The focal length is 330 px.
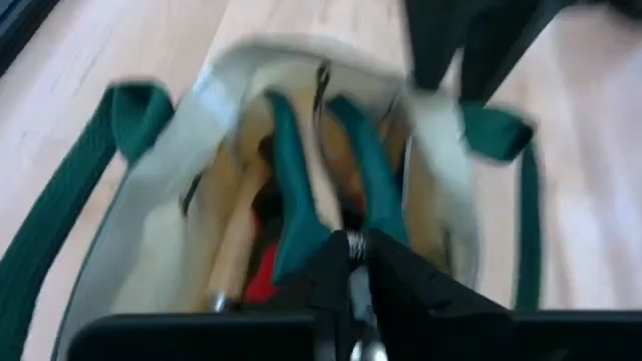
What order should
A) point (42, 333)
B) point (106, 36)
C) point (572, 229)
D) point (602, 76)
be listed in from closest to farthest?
point (42, 333) → point (572, 229) → point (106, 36) → point (602, 76)

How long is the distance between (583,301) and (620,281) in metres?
0.04

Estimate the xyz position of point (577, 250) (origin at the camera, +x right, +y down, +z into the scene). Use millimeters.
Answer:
(214, 56, 271)

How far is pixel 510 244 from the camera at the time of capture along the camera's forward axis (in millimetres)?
267

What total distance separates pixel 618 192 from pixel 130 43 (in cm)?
48.7

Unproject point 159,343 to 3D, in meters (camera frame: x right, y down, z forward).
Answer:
(-0.018, 0.018, 0.036)

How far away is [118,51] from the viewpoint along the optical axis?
30.8 cm

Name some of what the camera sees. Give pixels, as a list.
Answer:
- wooden handle (239, 241)

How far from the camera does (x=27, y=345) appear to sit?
201 mm

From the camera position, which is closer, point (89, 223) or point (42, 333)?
point (42, 333)

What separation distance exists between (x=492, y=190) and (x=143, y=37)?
1.188 feet

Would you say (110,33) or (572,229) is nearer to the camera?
(572,229)

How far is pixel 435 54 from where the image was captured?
0.12 m

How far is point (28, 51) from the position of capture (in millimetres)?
296

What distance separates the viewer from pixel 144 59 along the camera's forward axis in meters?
0.31

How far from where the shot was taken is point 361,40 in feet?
1.14

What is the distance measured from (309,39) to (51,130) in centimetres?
24.8

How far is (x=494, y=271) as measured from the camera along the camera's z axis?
0.26m
